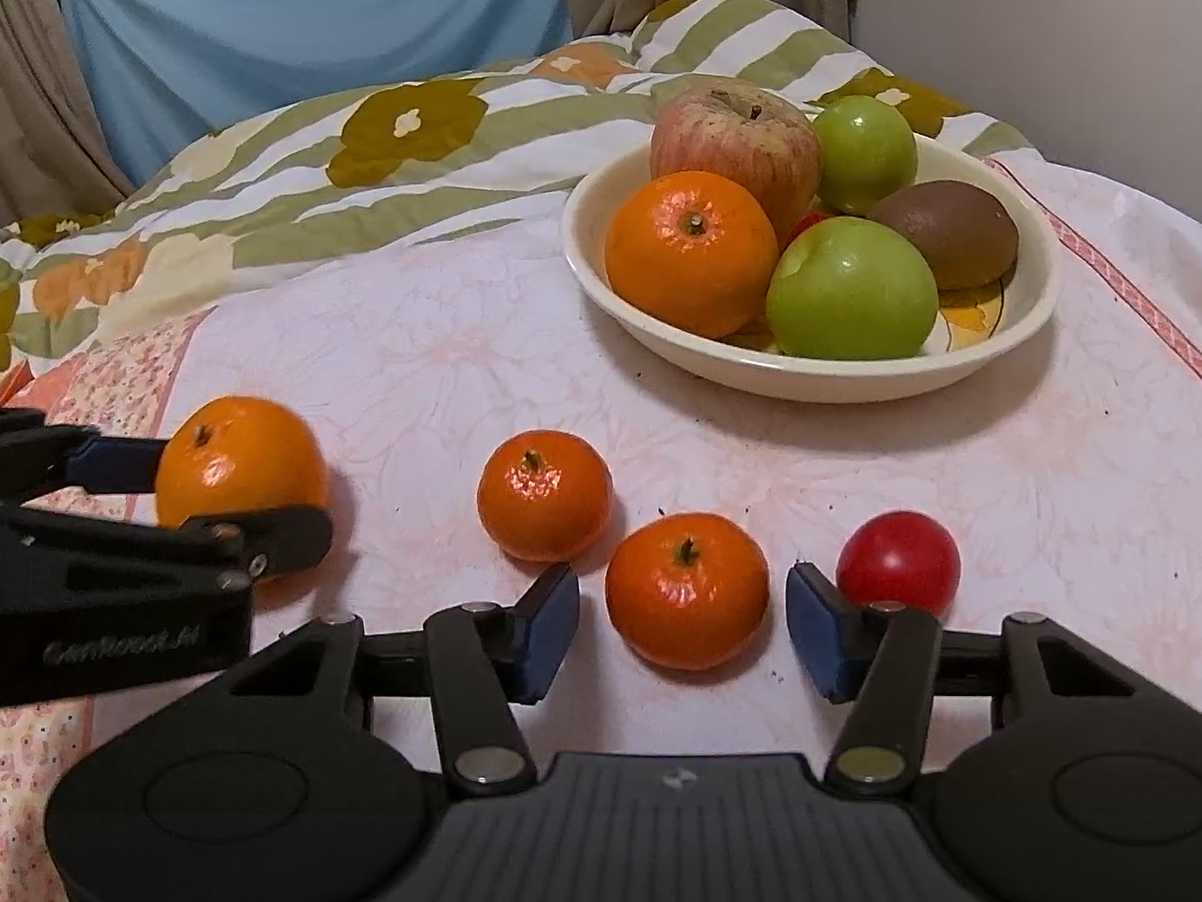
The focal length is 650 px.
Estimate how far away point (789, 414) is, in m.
0.211
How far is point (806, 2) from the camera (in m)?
1.215
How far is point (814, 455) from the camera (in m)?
0.199
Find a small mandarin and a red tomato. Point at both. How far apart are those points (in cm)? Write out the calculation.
Small mandarin: at (688, 589), depth: about 14.1 cm
Red tomato: at (899, 563), depth: about 14.5 cm
Difference across the image: about 5.0 cm
Depth difference = 14.5 - 14.1 = 0.4 cm
Distance = sqrt(difference across the image^2 + depth difference^2) = sqrt(5.0^2 + 0.4^2) = 5.0 cm
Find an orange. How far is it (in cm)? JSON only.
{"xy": [239, 467], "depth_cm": 15.3}
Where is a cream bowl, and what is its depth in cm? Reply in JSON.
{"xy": [1029, 320], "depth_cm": 18.5}
